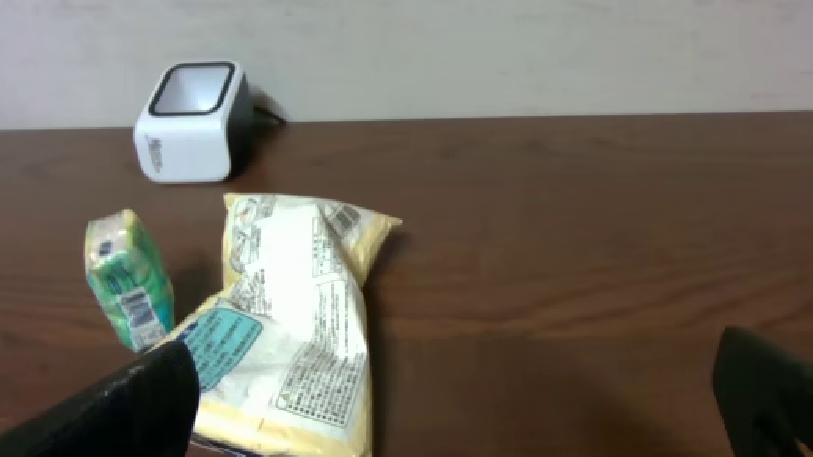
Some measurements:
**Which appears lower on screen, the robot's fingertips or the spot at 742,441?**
the spot at 742,441

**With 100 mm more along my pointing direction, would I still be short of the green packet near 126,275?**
yes

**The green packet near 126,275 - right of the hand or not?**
no

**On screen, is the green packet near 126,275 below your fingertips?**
no

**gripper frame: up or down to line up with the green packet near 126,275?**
down

